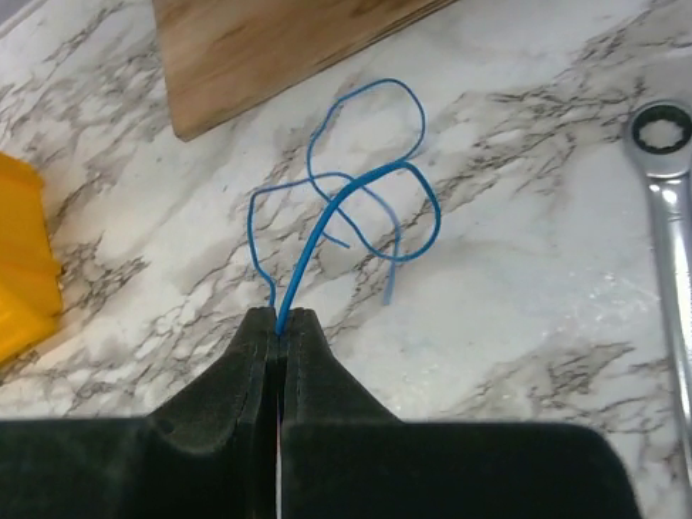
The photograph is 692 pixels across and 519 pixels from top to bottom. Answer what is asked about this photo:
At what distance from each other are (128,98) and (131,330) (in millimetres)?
194

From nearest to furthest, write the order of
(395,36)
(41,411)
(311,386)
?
(311,386), (395,36), (41,411)

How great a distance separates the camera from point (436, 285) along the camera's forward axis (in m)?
0.313

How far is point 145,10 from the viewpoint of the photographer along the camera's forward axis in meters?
0.465

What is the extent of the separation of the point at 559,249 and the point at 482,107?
0.094 meters

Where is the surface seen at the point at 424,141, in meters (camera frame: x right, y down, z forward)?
(0.046, -0.070, 0.335)

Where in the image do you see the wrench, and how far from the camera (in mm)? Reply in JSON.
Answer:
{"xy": [687, 334], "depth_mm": 259}

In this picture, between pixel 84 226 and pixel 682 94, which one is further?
pixel 84 226

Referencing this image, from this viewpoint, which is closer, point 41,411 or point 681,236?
point 681,236

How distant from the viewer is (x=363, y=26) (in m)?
0.358

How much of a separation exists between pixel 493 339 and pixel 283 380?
8.62 inches

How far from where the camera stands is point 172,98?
0.409 m

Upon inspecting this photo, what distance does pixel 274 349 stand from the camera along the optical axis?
110 mm

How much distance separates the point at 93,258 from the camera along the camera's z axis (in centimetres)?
42.1

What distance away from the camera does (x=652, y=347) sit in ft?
0.877

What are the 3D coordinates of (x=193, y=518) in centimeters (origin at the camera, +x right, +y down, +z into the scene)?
(-1.4, 2.3, 5.0)

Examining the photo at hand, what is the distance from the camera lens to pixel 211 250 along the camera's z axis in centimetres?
37.8

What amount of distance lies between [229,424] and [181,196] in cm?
34.9
